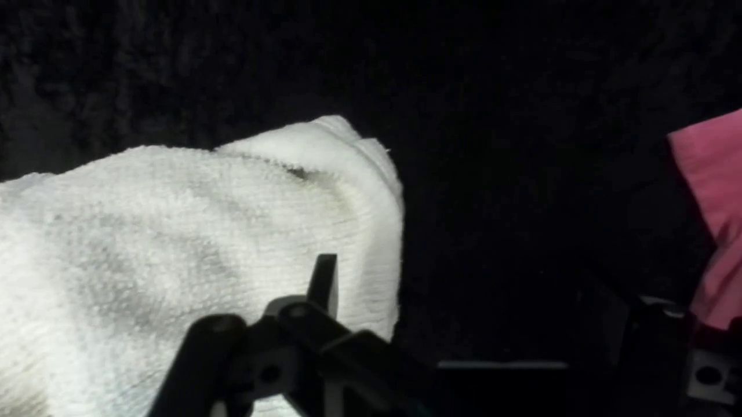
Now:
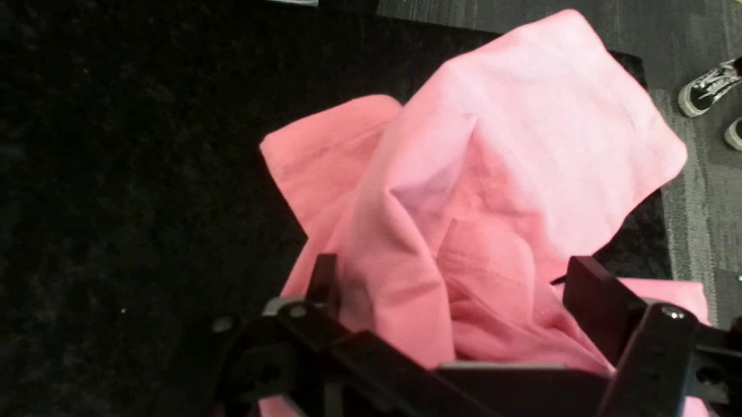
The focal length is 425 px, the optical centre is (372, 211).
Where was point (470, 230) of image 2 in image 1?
out of view
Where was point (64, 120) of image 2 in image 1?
[491, 104]
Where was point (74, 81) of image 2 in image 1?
[498, 67]
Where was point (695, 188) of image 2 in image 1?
out of view
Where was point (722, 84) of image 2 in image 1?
out of view
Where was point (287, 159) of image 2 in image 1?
[702, 152]
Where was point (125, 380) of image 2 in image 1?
[546, 321]
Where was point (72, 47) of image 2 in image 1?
[495, 33]
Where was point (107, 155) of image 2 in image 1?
[528, 138]
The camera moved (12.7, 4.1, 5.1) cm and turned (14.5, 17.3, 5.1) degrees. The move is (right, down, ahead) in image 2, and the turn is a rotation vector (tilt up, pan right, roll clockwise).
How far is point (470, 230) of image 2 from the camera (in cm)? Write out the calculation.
Same point in image 1: out of view, so can't triangulate
Depth by eye ≈ 17.9 cm
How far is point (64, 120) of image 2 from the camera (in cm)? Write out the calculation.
Same point in image 1: (491, 104)
Lens distortion: small
Without the rotation = (491, 104) rotated by (-14.5, -17.3, -5.1) degrees = (353, 212)
Shift in x = 353 - 64 = 289 px
Pixels from centre = 353 - 372 = -19 px
Depth = (focal length * move right - pixels from centre * move ahead) / shift = (425 * 12.7 - (-19) * 5.1) / 289 = (5397.5 - (-96.9)) / 289 = 5494.4 / 289 = 19.0 cm
